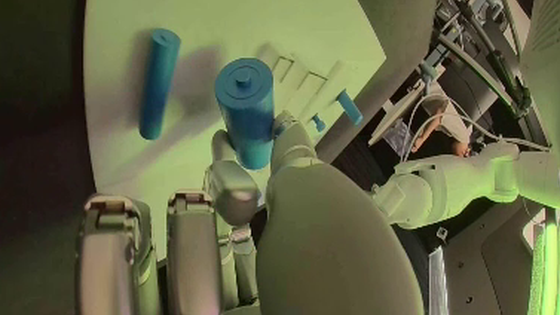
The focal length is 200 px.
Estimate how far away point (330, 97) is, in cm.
25.5
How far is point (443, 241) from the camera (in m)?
2.250
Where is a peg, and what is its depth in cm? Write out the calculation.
Position in the image: (156, 80)
Edge pixels: (147, 139), (167, 29)
Size in pixels = sqrt((167 - 147)^2 + (139 - 29)^2) = 112 px
Real size: about 4.9 cm
Depth = focal length * real size / size in pixels = 200 * 4.9 / 112 = 8.8 cm
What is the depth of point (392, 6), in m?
0.183
